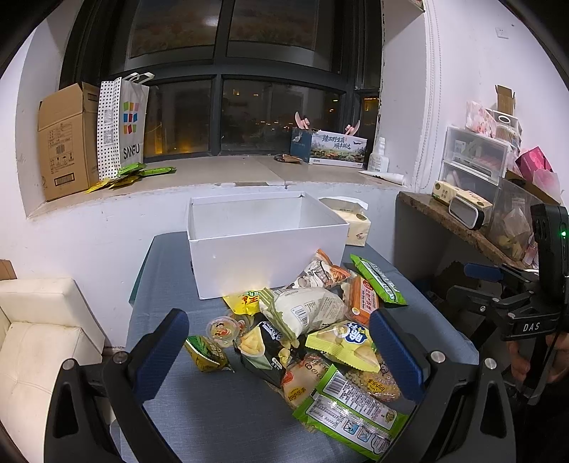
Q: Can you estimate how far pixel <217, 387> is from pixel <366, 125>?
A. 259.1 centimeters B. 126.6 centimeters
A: B.
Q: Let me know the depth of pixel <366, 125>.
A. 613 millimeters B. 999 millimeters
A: B.
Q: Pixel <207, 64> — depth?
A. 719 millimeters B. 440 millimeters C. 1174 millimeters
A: A.
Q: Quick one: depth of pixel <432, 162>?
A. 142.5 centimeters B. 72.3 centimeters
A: B.
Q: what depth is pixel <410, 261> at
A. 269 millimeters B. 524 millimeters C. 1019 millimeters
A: C.
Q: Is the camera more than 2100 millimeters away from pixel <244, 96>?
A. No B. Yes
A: A.
